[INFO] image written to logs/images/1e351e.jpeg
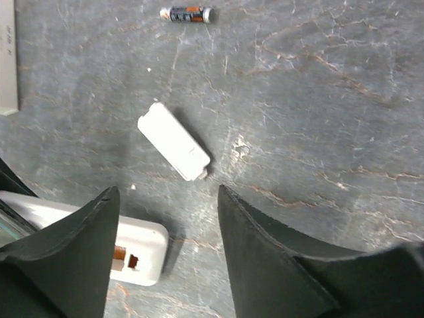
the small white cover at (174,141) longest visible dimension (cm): 6.4
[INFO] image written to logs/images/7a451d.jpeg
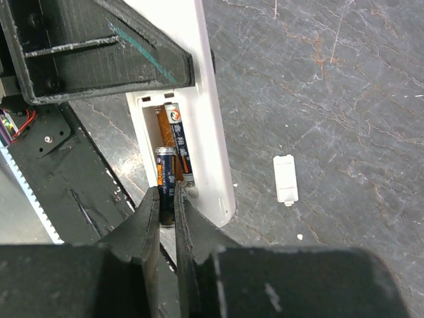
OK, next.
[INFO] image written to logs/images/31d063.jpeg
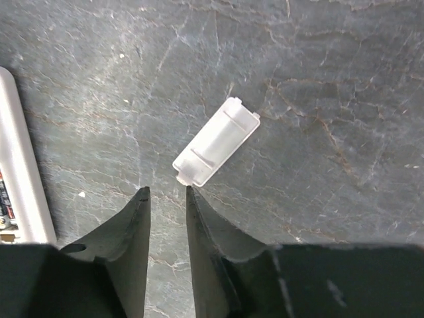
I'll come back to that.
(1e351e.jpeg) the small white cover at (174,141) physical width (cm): 2.6
